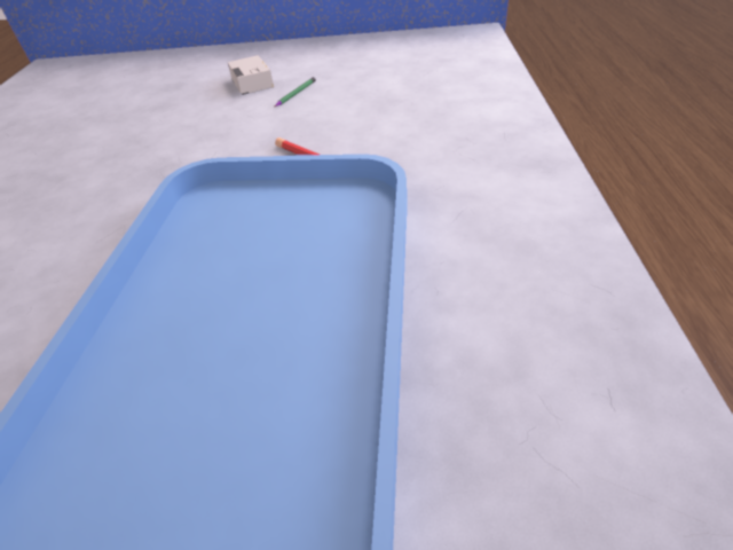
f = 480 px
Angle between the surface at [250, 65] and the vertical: 90 degrees
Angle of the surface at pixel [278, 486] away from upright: 90 degrees
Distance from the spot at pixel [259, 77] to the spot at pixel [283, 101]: 63 mm
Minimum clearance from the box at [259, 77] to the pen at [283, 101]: 39 mm
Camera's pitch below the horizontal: 44 degrees
